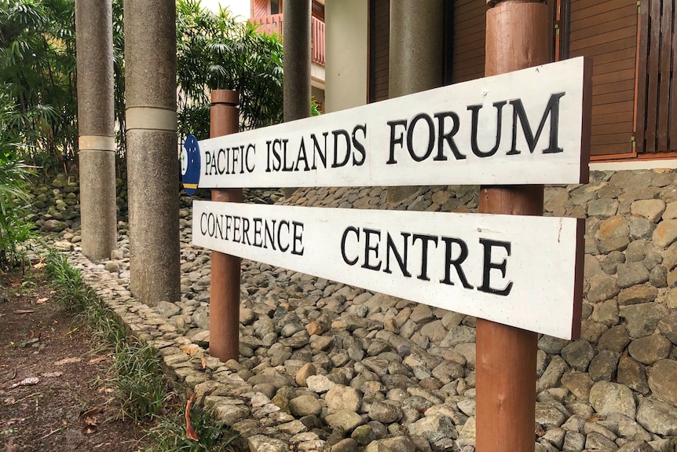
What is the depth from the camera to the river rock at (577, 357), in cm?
261.1
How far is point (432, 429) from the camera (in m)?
2.182
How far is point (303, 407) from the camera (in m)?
2.324
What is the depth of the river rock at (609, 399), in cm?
228.5
